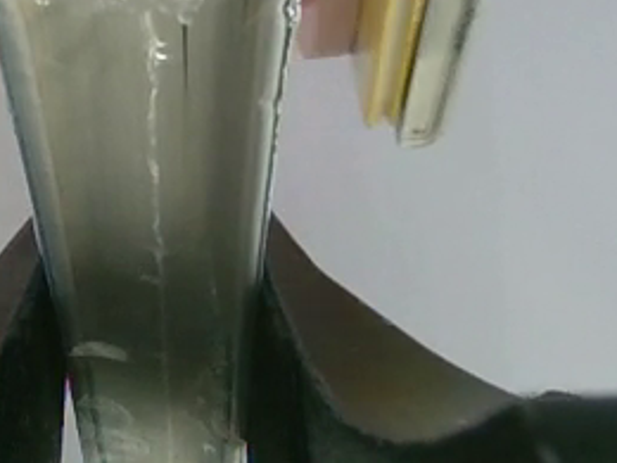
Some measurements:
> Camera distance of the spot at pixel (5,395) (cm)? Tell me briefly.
7.7 cm, roughly.
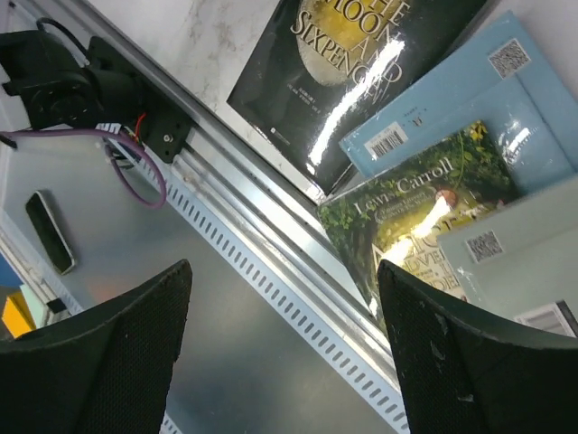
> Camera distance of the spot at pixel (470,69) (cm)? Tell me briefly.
25.1 cm, roughly.
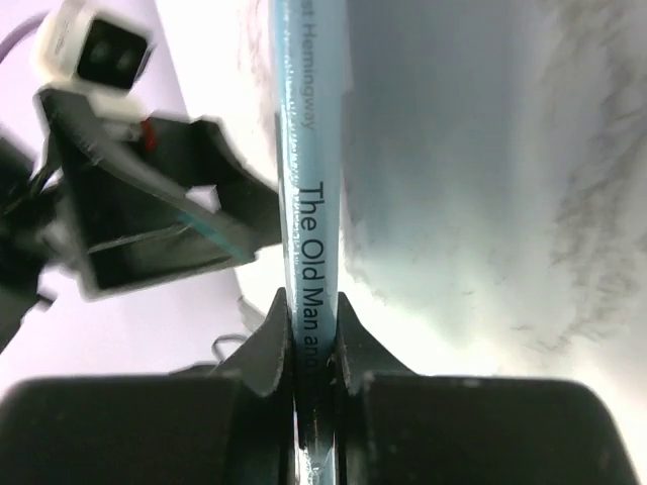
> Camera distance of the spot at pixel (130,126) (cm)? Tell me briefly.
23.5 cm, roughly.
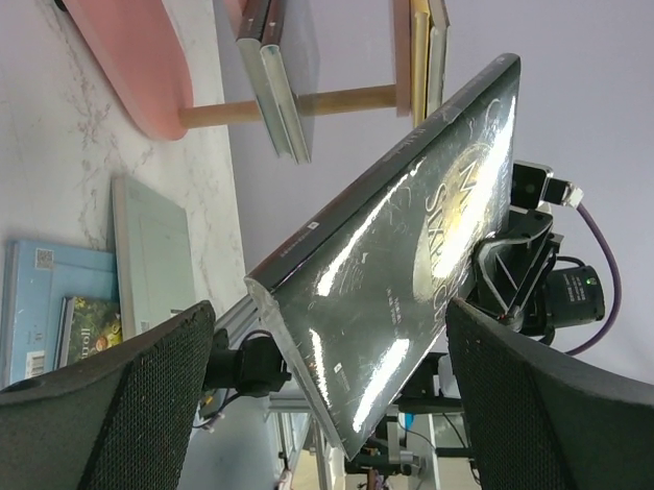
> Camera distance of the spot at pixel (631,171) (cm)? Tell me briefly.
78.9 cm, roughly.
